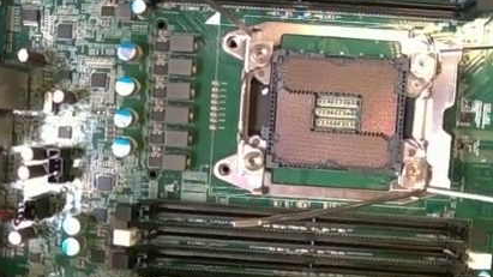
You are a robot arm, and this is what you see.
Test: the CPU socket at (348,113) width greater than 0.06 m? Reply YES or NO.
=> YES
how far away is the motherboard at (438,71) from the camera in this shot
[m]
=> 0.202 m
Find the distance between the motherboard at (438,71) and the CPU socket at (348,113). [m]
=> 0.042 m
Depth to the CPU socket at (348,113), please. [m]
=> 0.208 m
